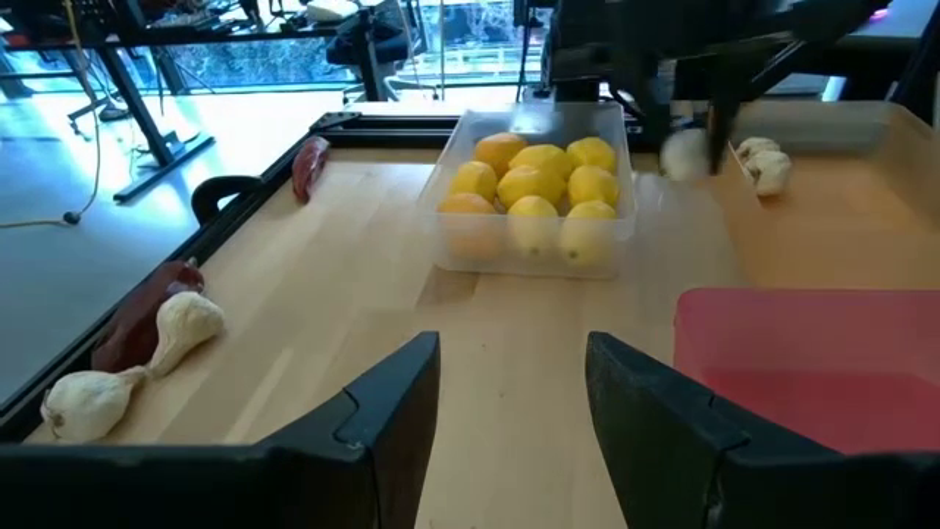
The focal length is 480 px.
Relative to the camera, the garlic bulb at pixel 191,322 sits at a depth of 0.373 m.
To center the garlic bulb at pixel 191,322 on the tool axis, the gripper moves 0.234 m left and 0.111 m down.
